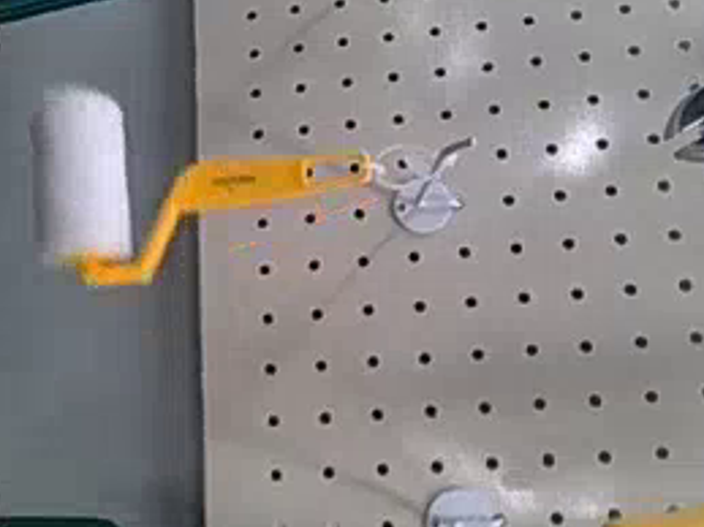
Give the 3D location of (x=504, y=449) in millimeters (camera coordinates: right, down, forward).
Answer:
(80, 99, 322)

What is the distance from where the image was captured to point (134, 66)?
1.342ft

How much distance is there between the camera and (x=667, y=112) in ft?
1.20

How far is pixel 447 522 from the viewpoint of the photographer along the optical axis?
0.31 meters

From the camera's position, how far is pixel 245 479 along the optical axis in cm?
31.7

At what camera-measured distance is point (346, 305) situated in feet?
1.11

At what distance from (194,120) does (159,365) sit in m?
0.17

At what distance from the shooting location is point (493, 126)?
36.5 centimetres

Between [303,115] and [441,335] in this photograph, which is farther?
[303,115]

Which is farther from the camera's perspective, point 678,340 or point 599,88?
point 599,88

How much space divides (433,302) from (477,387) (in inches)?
2.02

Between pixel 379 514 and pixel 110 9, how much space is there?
0.39 metres

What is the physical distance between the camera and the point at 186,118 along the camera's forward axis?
399 mm

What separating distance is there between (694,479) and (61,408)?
1.183ft

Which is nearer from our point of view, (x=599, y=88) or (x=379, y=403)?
(x=379, y=403)

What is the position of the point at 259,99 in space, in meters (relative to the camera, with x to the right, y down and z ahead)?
(-0.059, -0.105, 0.371)

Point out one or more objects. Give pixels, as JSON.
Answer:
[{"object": "roller", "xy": [210, 188]}]

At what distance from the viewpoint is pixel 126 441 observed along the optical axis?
1.145 ft
